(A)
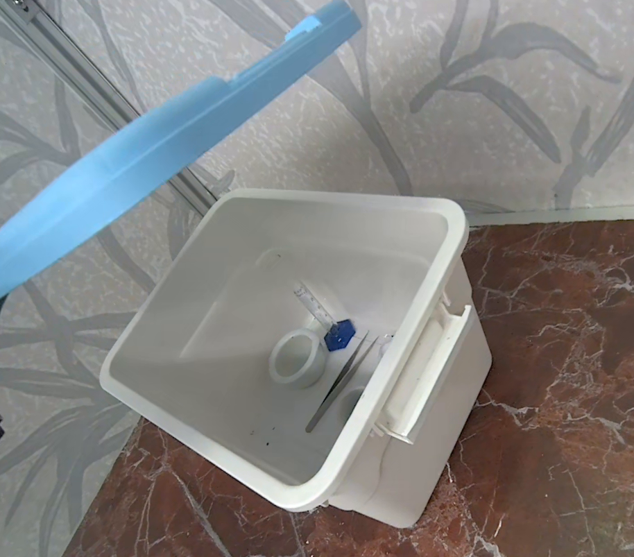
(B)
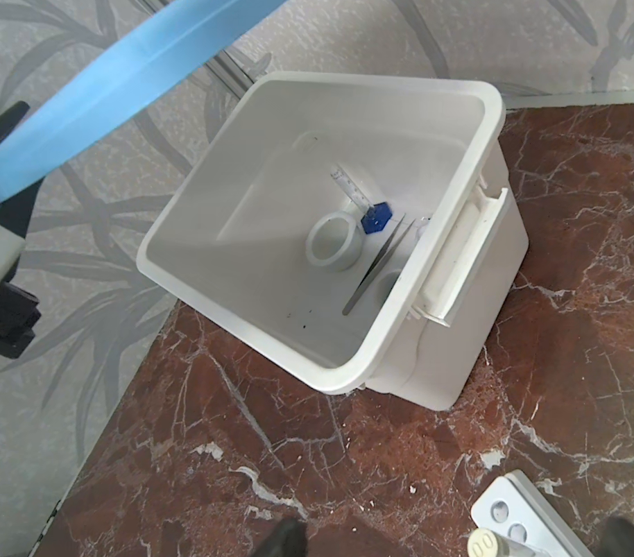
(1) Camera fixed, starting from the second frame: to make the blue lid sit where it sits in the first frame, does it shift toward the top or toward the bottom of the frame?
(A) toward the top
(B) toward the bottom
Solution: B
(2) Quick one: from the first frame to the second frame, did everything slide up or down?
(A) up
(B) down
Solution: A
